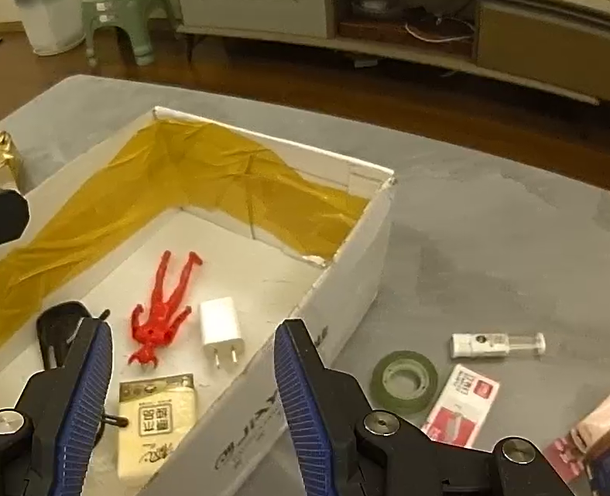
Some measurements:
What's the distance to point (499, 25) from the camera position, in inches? Maybe 47.8 inches.
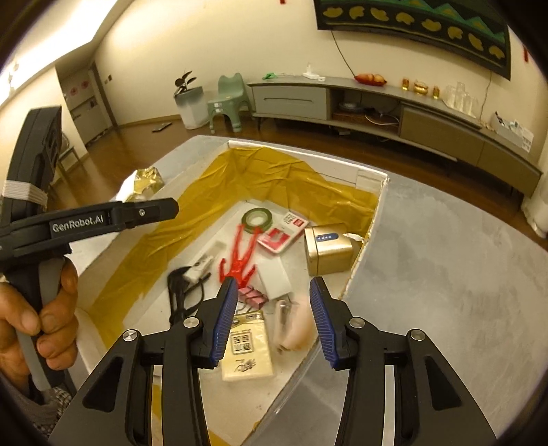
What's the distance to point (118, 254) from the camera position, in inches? Maybe 7.5 inches.
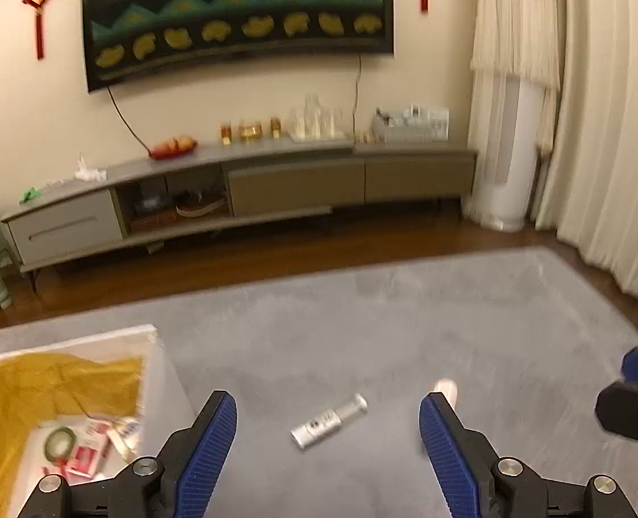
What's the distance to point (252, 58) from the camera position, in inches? Maybe 56.6 inches.
